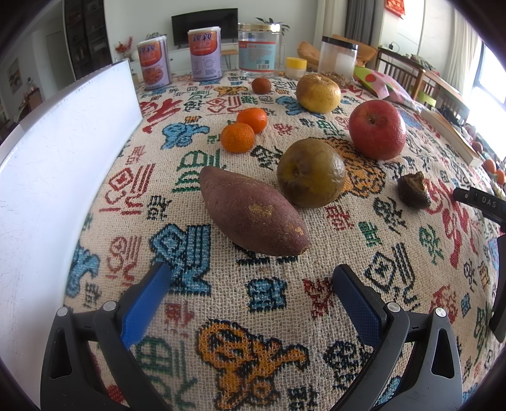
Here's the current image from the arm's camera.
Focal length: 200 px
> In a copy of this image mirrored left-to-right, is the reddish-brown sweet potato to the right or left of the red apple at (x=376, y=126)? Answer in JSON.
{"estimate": "right"}
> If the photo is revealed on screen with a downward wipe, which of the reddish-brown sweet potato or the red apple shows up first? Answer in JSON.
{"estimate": "the red apple"}
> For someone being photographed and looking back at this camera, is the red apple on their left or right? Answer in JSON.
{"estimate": "left"}
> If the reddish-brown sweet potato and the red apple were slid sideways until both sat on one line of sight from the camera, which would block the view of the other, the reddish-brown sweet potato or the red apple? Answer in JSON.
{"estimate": "the reddish-brown sweet potato"}
